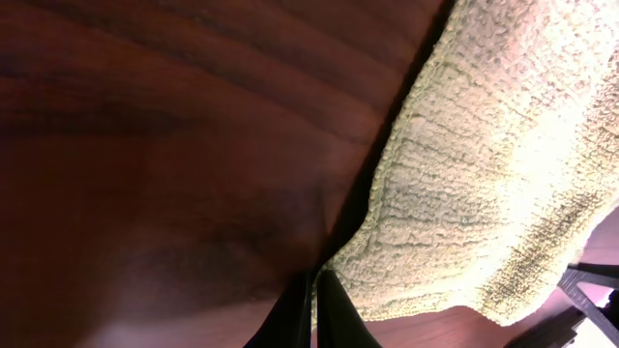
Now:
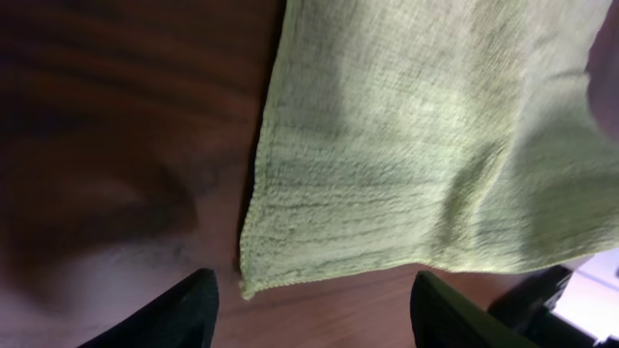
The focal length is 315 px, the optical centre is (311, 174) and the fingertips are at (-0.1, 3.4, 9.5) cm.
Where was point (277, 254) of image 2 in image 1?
[358, 294]
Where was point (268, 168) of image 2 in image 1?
[385, 195]
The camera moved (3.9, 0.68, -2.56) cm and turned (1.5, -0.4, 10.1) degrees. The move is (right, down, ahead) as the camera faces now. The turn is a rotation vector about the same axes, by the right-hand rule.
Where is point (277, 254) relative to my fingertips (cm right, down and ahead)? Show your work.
Match in image 1: (358, 294)
Lens distortion: small
Without the rotation = (358, 294) rotated by (-1.5, 0.4, -10.1) degrees = (382, 293)
Shift in x = 382 − 277 = 105 px
Pixels from centre = 382 − 311 = 71 px
Depth = (focal length × move right − pixels from centre × move ahead) ÷ shift = (315 × 3.9 − 71 × (-2.56)) ÷ 105 = (1228.5 − (-181.76)) ÷ 105 = 1410.26 ÷ 105 = 13.4 cm
Right of the camera = (x − centre x) × depth ÷ focal length = (277 − 311) × 13.4 ÷ 315 = -1.4 cm
Down from the camera = (y − centre y) × depth ÷ focal length = (254 − 174) × 13.4 ÷ 315 = 3.4 cm
Offset = (right, down, depth) − fingertips = (-1.4, 3.4, 13.4) − (-0.1, 3.4, 9.5) = (-1.3, 0.0, 3.9) cm
Would closing now pinch that exact spot? no
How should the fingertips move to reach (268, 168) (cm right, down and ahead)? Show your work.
Match in image 1: (385, 195)
Lens distortion: small
Without the rotation = (385, 195) rotated by (-1.5, 0.4, -10.1) degrees = (391, 190)
Shift in x = 391 − 268 = 123 px
Pixels from centre = 391 − 311 = 80 px
Depth = (focal length × move right − pixels from centre × move ahead) ÷ shift = (315 × 3.9 − 80 × (-2.56)) ÷ 123 = (1228.5 − (-204.8)) ÷ 123 = 1433.3 ÷ 123 = 11.7 cm
Right of the camera = (x − centre x) × depth ÷ focal length = (268 − 311) × 11.7 ÷ 315 = -1.6 cm
Down from the camera = (y − centre y) × depth ÷ focal length = (168 − 174) × 11.7 ÷ 315 = -0.2 cm
Offset = (right, down, depth) − fingertips = (-1.6, -0.2, 11.7) − (-0.1, 3.4, 9.5) = (-1.5, -3.6, 2.2) cm
Would closing now pinch that exact spot? no
